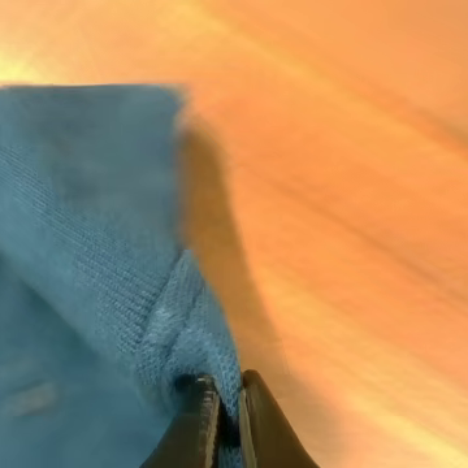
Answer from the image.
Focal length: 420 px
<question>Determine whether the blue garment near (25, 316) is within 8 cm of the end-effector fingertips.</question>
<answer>No.</answer>
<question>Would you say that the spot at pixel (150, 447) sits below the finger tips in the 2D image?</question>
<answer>Yes.</answer>
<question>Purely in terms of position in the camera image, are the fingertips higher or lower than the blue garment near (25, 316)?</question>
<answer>Lower.</answer>
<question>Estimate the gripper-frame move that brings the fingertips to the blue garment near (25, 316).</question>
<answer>Left: 9.8 cm, down: 4.4 cm, forward: 8.8 cm.</answer>
